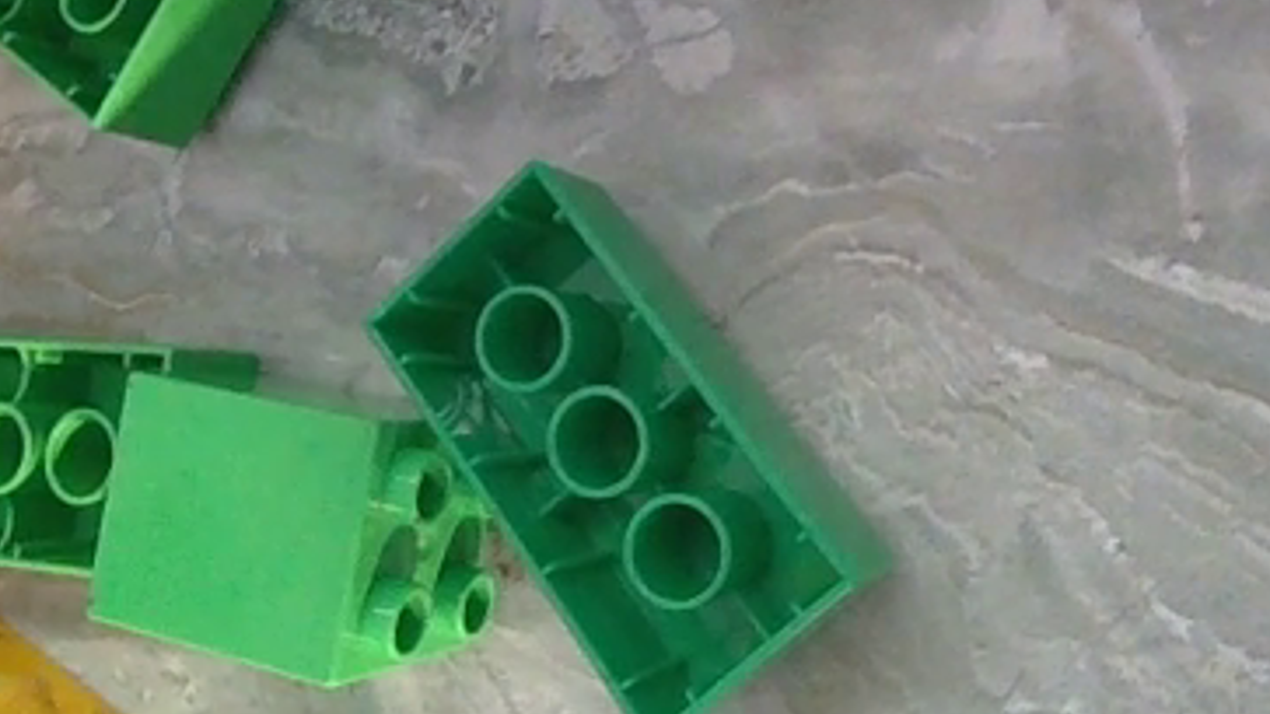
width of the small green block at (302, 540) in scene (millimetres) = 32
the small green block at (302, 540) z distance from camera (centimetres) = 16
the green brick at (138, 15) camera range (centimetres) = 20
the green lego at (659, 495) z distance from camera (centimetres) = 16
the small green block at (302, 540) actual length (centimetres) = 5
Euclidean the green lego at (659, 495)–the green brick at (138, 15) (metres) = 0.11
